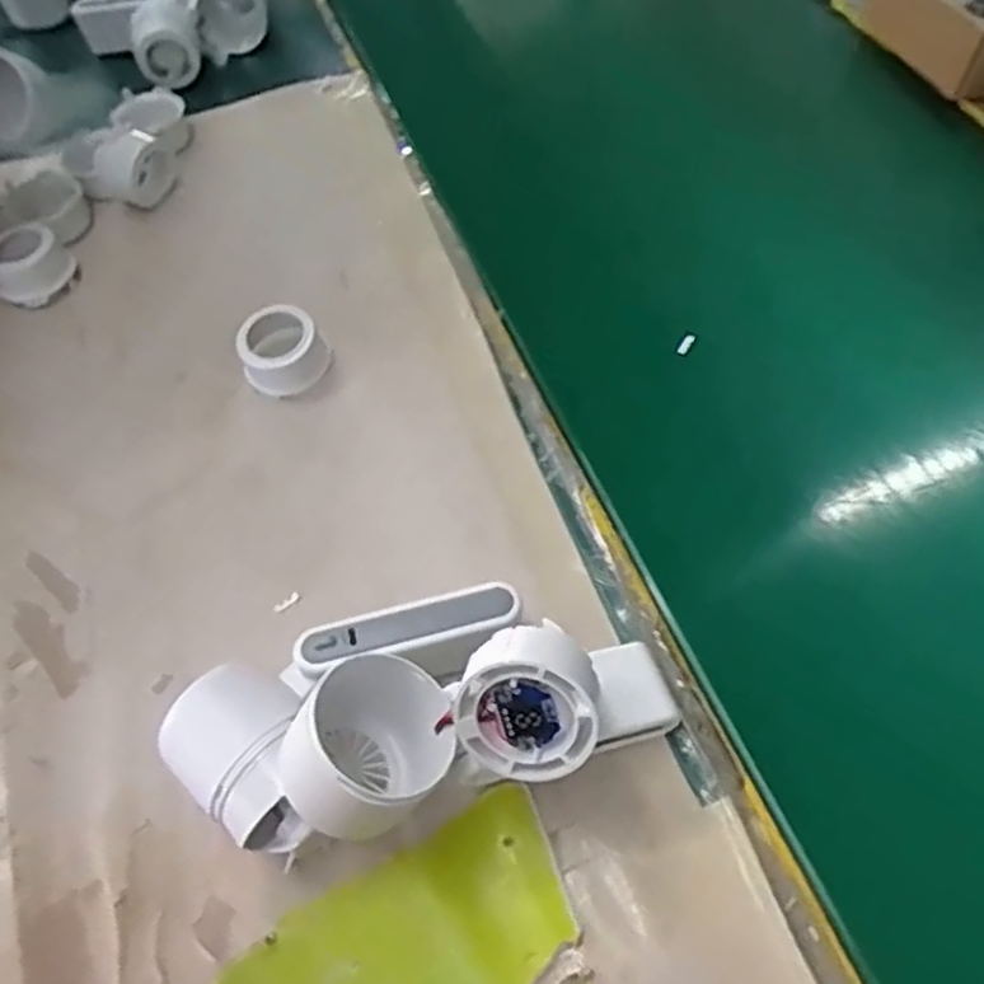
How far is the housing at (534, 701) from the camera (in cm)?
31.9
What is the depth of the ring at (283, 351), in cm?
50.7
